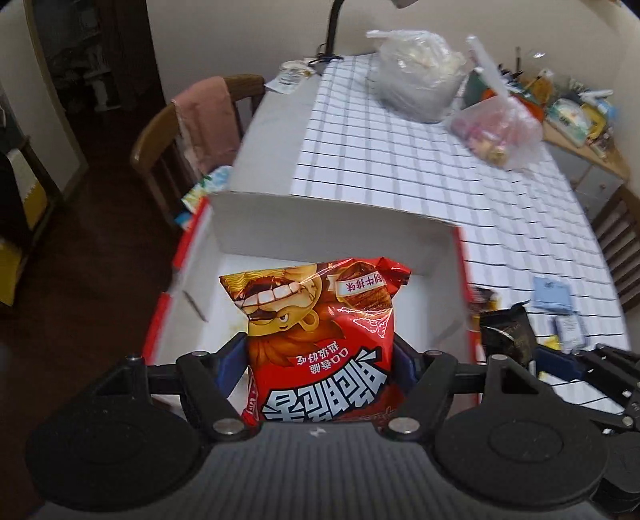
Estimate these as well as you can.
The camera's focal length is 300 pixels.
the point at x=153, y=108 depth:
1.96 m
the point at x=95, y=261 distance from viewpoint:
1.17 m
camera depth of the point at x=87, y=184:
1.47 m
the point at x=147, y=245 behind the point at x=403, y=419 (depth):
1.18 m
